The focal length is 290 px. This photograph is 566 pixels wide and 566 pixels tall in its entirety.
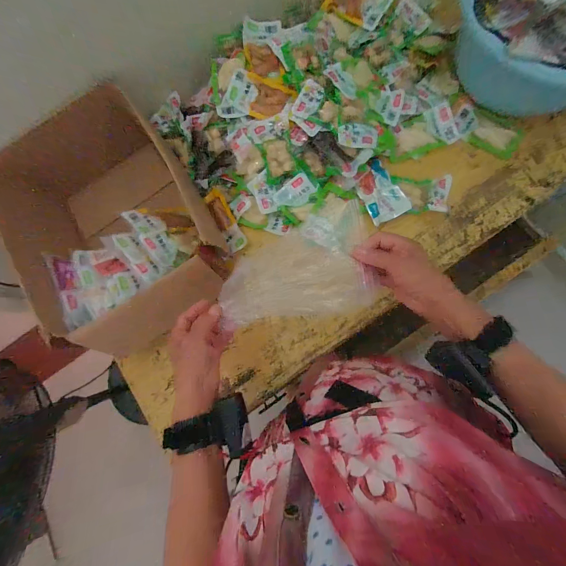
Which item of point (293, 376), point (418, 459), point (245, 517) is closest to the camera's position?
point (418, 459)

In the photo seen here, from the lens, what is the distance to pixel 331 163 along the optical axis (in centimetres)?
59.5

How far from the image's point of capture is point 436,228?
0.594 meters

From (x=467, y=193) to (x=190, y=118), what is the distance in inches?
23.28

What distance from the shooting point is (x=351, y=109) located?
0.557 meters

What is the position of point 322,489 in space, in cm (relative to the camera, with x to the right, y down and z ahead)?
(3.3, 17.3, 24.6)

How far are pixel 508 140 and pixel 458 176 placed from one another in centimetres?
12.1

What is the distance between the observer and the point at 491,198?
586mm

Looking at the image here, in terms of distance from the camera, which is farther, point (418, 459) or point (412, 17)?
point (412, 17)

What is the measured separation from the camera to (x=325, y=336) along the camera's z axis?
0.579 meters

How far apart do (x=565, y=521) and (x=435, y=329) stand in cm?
21.7

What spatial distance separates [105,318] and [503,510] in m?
0.573

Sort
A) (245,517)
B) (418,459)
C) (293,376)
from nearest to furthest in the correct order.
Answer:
(418,459) < (245,517) < (293,376)

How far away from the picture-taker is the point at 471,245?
0.581 m

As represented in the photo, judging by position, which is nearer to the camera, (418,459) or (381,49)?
(418,459)

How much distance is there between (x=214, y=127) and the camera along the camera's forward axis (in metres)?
0.612

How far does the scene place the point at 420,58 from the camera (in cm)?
60.7

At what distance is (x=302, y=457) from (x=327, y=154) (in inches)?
20.84

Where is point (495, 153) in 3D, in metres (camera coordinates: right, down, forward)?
(0.437, -0.266, 0.602)

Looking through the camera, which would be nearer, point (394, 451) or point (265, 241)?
point (394, 451)

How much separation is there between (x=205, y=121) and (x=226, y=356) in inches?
19.08

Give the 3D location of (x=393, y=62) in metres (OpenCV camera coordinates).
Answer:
(0.229, -0.457, 0.608)

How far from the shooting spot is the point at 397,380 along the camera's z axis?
0.401 metres
